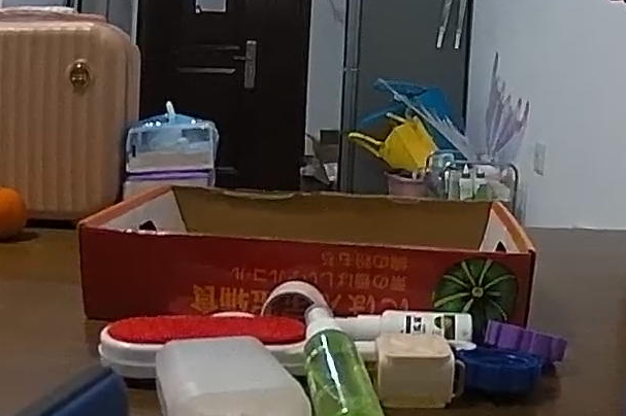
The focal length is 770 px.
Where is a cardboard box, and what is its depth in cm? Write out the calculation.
Position in the image: (173, 249)
Opposite edges: (79, 252), (534, 257)
Apparent span = √((534 - 79)² + (257 - 252)²) = 455 px
Real span ≈ 33.0 cm
Depth = focal length · real span / apparent span = 770 · 33.0 / 455 = 55.8 cm
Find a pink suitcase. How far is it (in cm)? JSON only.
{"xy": [54, 77], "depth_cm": 81.4}
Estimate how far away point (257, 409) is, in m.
0.346
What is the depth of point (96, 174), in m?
0.839
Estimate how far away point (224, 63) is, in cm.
509.3
